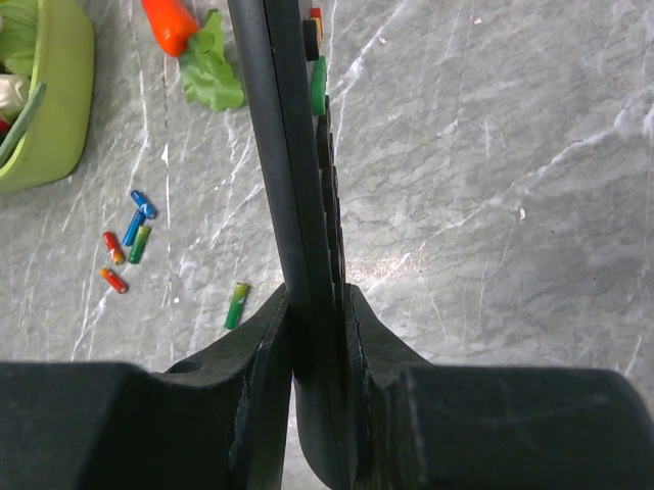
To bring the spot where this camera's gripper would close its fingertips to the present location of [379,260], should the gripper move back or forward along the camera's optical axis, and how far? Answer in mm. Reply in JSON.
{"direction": "forward", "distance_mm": 167}

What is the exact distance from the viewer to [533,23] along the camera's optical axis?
0.937 ft

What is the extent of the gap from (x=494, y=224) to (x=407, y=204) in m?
0.066

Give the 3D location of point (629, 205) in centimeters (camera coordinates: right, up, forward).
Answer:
(18.4, 2.3, 24.7)

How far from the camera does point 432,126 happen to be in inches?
12.21

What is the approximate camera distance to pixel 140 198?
44.2 centimetres

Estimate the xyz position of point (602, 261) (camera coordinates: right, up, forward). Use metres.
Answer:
(0.169, -0.012, 0.250)

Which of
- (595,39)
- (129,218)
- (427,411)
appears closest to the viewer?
(427,411)

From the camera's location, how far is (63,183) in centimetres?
52.8

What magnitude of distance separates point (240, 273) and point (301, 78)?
0.314 metres

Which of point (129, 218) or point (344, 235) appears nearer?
point (344, 235)

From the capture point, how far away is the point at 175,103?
1.465ft

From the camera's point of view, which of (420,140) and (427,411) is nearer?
(427,411)

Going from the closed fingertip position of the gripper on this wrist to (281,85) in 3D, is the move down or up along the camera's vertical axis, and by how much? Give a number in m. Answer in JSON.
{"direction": "up", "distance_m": 0.050}

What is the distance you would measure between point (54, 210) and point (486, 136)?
0.540 m

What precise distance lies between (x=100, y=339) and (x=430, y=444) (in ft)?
1.701

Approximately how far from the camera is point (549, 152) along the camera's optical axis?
0.271 meters

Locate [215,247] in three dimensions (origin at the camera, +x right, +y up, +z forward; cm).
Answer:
(-11.7, -0.5, 39.5)

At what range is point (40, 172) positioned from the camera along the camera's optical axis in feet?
1.568

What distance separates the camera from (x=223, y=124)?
16.14 inches

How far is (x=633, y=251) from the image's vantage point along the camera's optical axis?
0.244m

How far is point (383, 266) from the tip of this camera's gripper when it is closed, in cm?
17.1

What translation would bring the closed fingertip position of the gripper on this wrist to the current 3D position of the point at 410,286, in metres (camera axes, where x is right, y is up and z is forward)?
(0.062, -0.014, 0.154)

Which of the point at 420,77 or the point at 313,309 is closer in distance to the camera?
the point at 313,309

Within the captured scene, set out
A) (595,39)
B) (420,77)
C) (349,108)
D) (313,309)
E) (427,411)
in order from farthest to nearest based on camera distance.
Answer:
(349,108) > (420,77) > (595,39) > (313,309) > (427,411)

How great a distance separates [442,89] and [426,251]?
0.127 meters

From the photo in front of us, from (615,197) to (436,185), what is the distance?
114 millimetres
